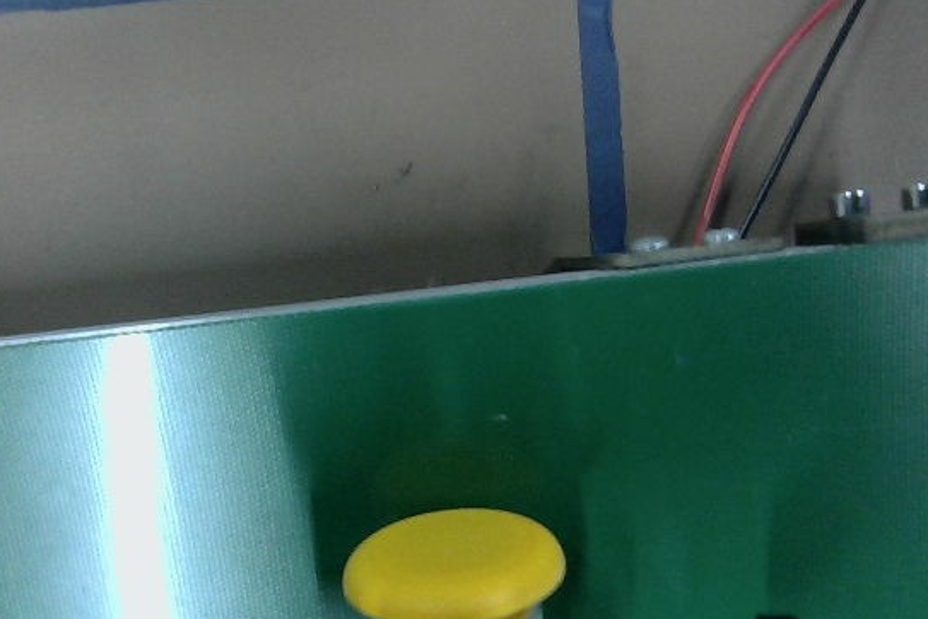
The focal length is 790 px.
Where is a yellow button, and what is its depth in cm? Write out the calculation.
Location: (453, 577)
Opposite edges: (346, 593), (564, 562)
Apparent size = √((564 − 346)² + (593 − 562)²) = 220 px
Real size ≈ 4.0 cm
Distance = focal length × real size ÷ apparent size = 790 × 4.0 ÷ 220 = 14.4 cm
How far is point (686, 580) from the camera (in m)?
0.163
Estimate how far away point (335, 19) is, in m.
0.220
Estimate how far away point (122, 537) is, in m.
0.163
